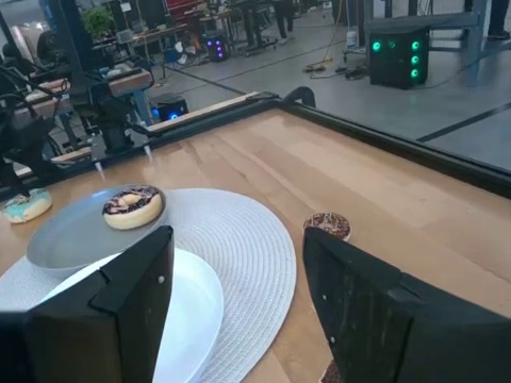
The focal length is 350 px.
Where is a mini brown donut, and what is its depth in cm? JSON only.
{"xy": [132, 207], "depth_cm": 45.8}
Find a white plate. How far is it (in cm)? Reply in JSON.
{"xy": [196, 302], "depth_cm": 31.5}
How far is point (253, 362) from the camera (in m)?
0.260
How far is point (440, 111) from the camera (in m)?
2.418
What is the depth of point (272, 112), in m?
0.779
